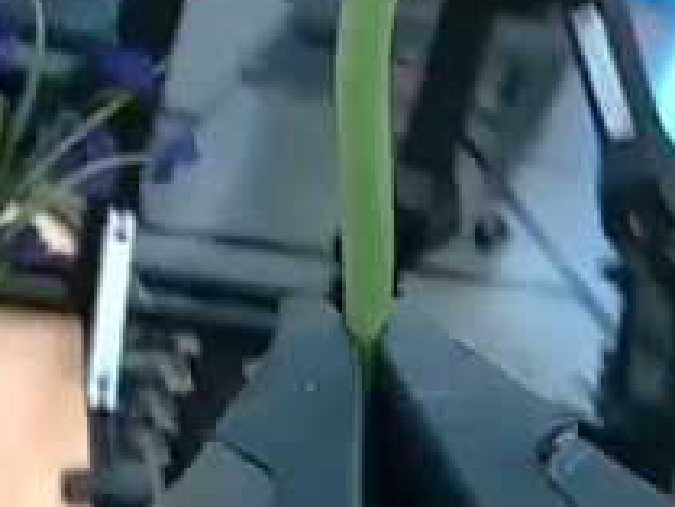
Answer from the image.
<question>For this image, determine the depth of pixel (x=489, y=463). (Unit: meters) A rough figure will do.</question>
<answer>0.07m</answer>
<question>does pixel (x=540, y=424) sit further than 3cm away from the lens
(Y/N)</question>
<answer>Y</answer>
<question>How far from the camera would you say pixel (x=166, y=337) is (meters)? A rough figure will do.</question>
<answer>0.92m</answer>
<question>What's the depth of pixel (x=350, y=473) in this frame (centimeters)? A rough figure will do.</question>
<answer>7cm</answer>
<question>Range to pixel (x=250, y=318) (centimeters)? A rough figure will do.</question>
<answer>95cm</answer>
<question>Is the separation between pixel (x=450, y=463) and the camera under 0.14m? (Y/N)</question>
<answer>Y</answer>
